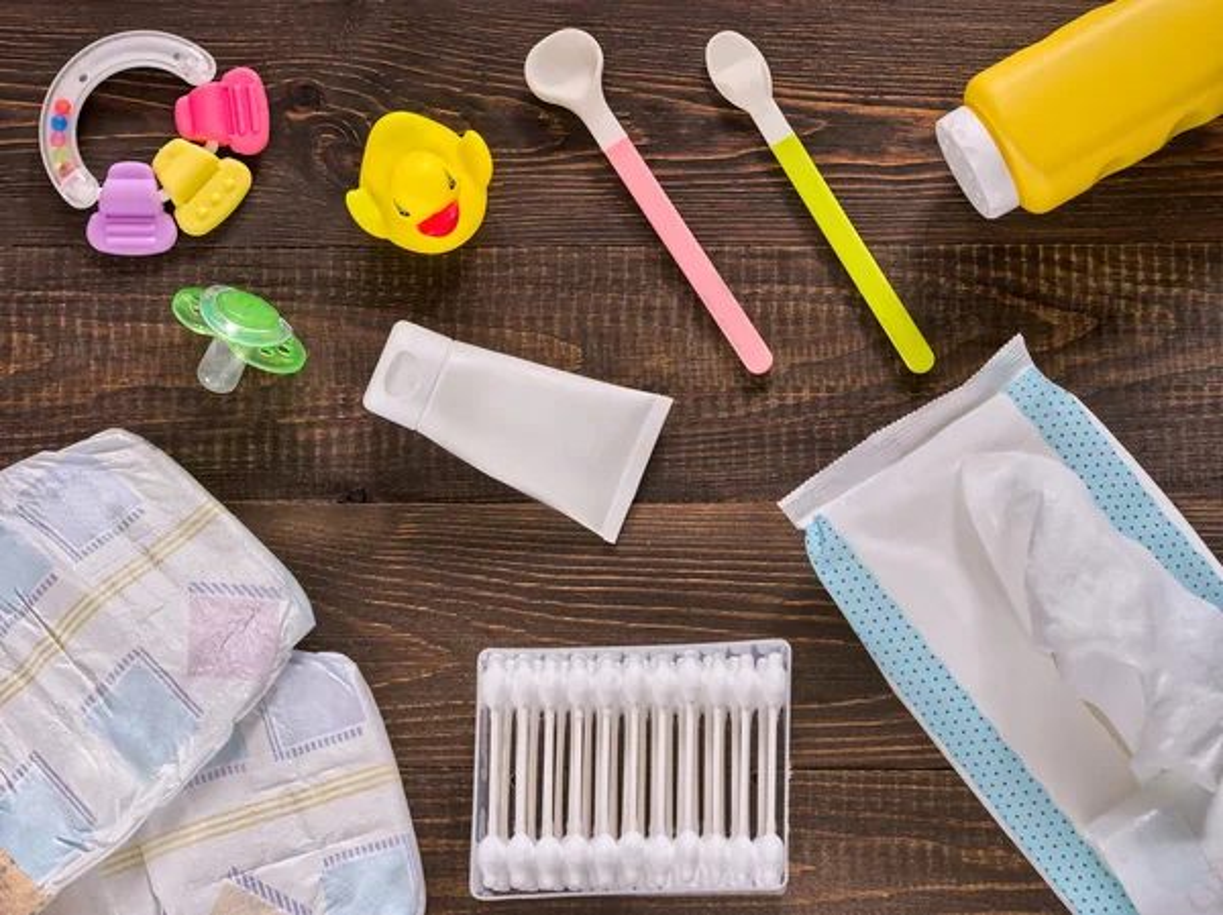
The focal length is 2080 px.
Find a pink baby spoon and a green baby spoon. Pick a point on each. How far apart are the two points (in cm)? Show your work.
Pink baby spoon: pixel (583, 98), depth ≈ 69.7 cm
Green baby spoon: pixel (808, 180), depth ≈ 69.2 cm
Gap in the image plane ≈ 8.0 cm
Depth gap = 69.7 − 69.2 = 0.5 cm
Straight-line distance = √(gap in the image plane² + depth gap²) = √(8.0² + 0.5²) = 8.0 cm
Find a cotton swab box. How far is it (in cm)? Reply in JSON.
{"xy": [630, 771], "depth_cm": 66.9}
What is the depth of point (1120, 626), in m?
0.648
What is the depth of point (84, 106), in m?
0.710
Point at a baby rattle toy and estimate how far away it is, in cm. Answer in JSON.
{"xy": [174, 162], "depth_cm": 69.7}
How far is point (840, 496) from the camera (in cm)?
68.2
